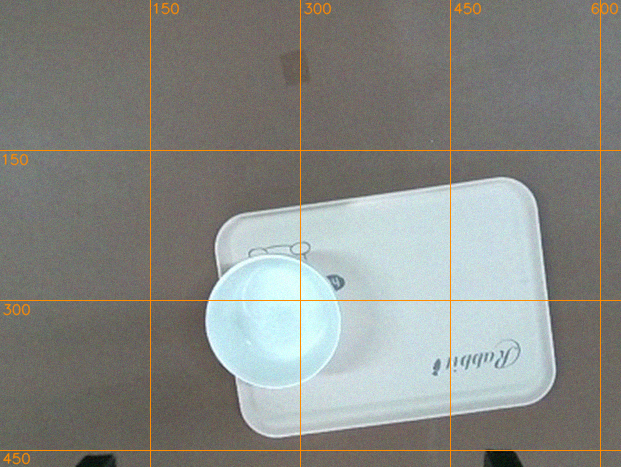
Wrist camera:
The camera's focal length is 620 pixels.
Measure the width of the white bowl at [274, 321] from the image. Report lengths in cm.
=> around 11.7 cm
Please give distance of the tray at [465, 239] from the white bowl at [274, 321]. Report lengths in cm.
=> around 19.5 cm
